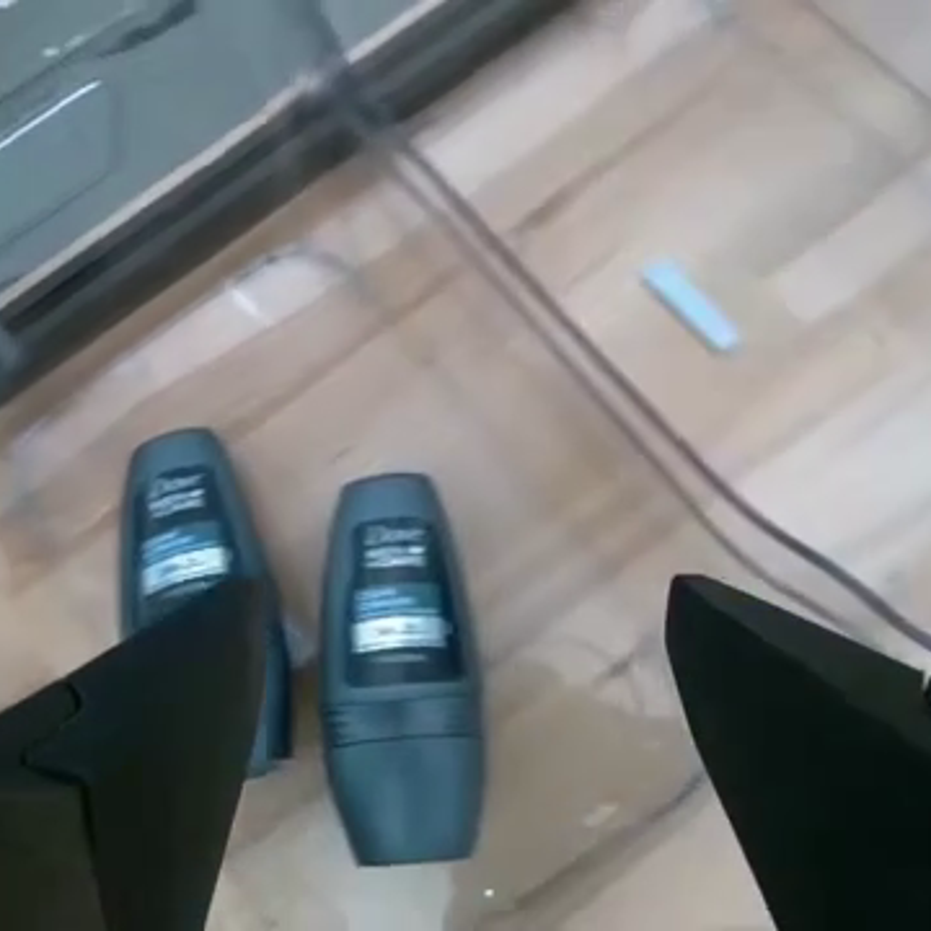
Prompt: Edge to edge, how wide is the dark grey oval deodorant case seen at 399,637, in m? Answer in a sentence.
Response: The estimated width of the dark grey oval deodorant case seen at 399,637 is 0.043 meters.

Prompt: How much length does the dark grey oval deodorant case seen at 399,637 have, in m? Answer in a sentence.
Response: The longest measurement of the dark grey oval deodorant case seen at 399,637 is around 0.106 meters.

